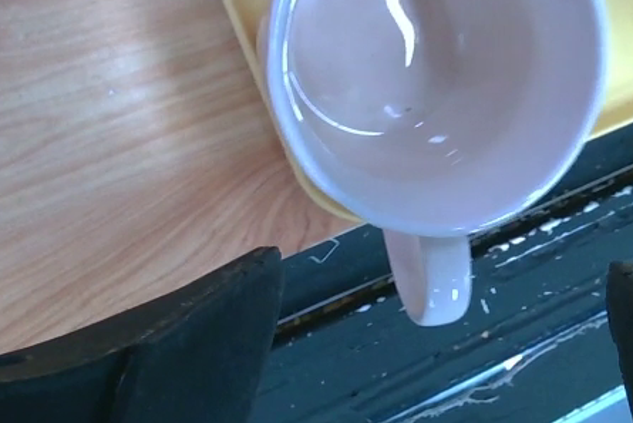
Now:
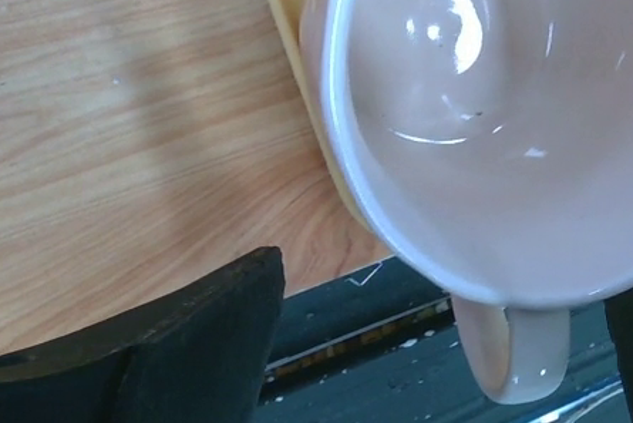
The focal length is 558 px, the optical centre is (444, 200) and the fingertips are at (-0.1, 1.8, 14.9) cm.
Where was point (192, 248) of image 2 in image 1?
[176, 229]
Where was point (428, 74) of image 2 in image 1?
[364, 79]
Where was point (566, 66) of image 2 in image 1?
[471, 68]
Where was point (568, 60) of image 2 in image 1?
[473, 63]
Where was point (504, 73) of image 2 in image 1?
[426, 76]
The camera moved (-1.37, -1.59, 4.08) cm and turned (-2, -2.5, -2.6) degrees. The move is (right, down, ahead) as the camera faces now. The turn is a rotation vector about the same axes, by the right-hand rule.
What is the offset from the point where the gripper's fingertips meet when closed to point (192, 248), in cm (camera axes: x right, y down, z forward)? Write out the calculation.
Match in image 1: (176, 229)
Lens distortion: small
With the camera's turn undone = (176, 229) rotated by (2, 2.5, 2.6) degrees = (205, 198)
Disparity in y = 198 - 248 = -50 px
Pixels from centre = 198 - 200 = -2 px
Depth = (focal length * move down - pixels from centre * move ahead) / disparity = (558 * (-1.59) - (-2) * 4.08) / (-50) = (-887.22 - (-8.16)) / (-50) = -879.06 / (-50) = 17.6 cm
Right of the camera = (x - centre x) * depth / focal length = (192 - 444) * 17.6 / 558 = -7.9 cm
Down from the camera = (y - centre y) * depth / focal length = (248 - 200) * 17.6 / 558 = 1.5 cm
Offset = (right, down, depth) - fingertips = (-7.9, 1.5, 17.6) - (-0.1, 1.8, 14.9) = (-7.8, -0.3, 2.7) cm
Is that point where the fingertips would close? no
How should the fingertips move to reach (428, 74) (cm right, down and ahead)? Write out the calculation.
Match in image 1: (364, 79)
Lens distortion: small
With the camera's turn undone = (364, 79) rotated by (2, 2.5, 2.6) degrees = (394, 56)
Disparity in x = 394 - 428 = -34 px
Pixels from centre = 394 - 444 = -50 px
Depth = (focal length * move right - pixels from centre * move ahead) / disparity = (558 * (-1.37) - (-50) * 4.08) / (-34) = (-764.46 - (-204)) / (-34) = -560.46 / (-34) = 16.5 cm
Right of the camera = (x - centre x) * depth / focal length = (428 - 444) * 16.5 / 558 = -0.5 cm
Down from the camera = (y - centre y) * depth / focal length = (74 - 200) * 16.5 / 558 = -3.7 cm
Offset = (right, down, depth) - fingertips = (-0.5, -3.7, 16.5) - (-0.1, 1.8, 14.9) = (-0.4, -5.5, 1.6) cm
Is that point where the fingertips would close? no
